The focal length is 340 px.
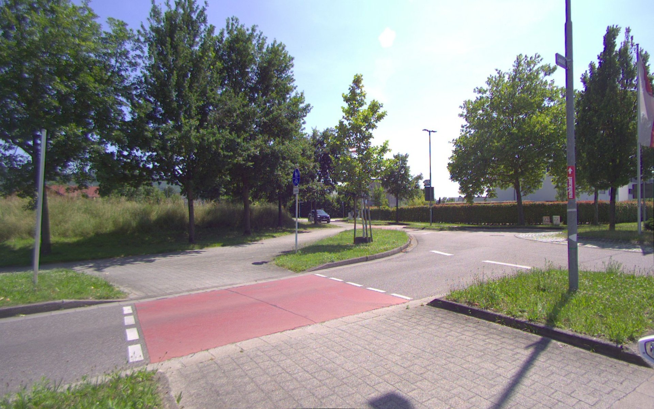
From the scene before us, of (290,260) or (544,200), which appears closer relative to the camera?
(290,260)

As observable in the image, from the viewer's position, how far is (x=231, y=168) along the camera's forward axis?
20.6 m

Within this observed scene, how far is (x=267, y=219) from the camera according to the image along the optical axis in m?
28.0

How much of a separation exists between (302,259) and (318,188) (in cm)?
1787

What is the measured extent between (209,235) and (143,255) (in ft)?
24.4

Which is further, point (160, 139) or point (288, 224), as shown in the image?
point (288, 224)

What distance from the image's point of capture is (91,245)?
613 inches

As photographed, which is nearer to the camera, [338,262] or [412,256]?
[338,262]

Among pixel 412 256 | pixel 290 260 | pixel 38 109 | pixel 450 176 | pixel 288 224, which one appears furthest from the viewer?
pixel 450 176

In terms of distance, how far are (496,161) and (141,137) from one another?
30562 millimetres

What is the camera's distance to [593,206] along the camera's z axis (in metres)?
30.9

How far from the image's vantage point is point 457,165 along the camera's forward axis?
31952 millimetres

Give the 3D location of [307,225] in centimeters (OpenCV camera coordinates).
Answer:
(-195, 152, 2934)

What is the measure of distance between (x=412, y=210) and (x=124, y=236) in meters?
38.9

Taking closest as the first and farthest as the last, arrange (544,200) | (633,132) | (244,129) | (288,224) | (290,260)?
(290,260) → (633,132) → (244,129) → (288,224) → (544,200)

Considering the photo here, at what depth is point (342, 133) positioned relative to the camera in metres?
14.6

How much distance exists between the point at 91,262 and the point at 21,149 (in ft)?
18.5

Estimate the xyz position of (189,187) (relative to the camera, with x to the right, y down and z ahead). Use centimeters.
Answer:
(-748, -102, 1794)

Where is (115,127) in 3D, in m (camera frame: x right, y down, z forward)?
(-9.20, -3.29, 14.45)

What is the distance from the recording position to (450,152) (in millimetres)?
36887

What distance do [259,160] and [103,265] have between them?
10849 mm

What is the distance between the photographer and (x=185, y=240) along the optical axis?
55.0 feet

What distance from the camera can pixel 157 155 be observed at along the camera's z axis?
604 inches
